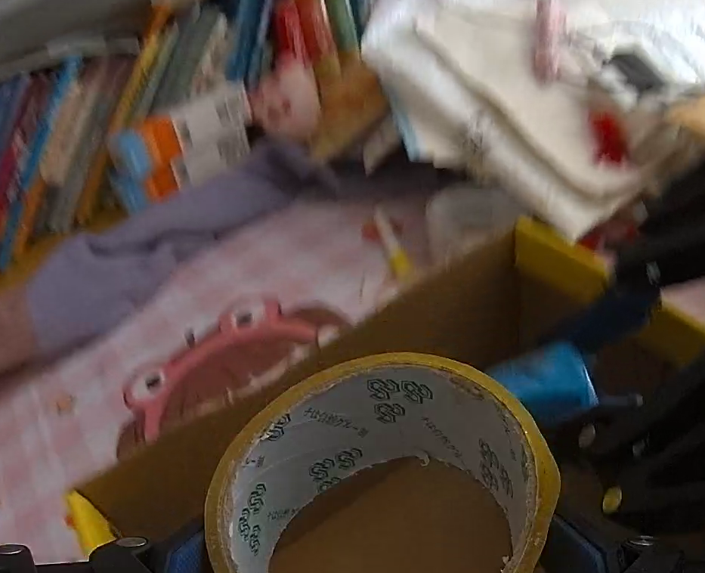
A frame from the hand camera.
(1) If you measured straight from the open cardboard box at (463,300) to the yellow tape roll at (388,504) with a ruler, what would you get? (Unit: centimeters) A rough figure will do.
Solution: It comes to 11 cm.
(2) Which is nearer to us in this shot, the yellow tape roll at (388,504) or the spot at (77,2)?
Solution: The yellow tape roll at (388,504), I think.
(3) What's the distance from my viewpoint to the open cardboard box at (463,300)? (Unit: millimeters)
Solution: About 264 mm from the camera.
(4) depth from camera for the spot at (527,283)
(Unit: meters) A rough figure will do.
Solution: The spot at (527,283) sits about 0.27 m away.
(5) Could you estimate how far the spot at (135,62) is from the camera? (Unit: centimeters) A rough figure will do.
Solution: Roughly 52 cm.
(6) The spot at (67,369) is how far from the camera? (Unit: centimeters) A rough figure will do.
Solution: I'd say 43 cm.
